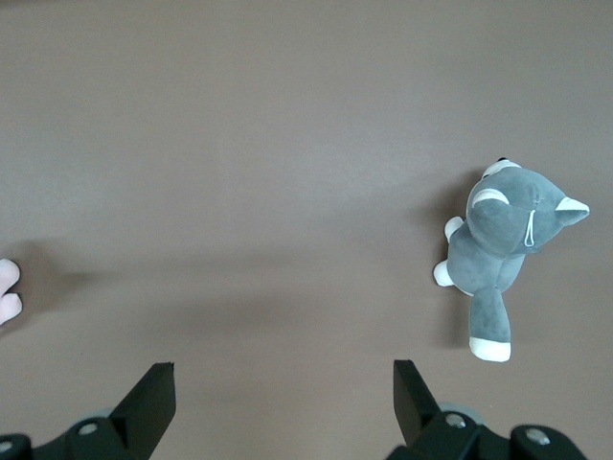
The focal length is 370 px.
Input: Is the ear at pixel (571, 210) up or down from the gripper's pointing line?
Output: Up.
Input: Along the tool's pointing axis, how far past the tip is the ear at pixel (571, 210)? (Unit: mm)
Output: 283 millimetres.
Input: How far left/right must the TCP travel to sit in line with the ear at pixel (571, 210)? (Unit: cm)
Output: Right by 32.9 centimetres.
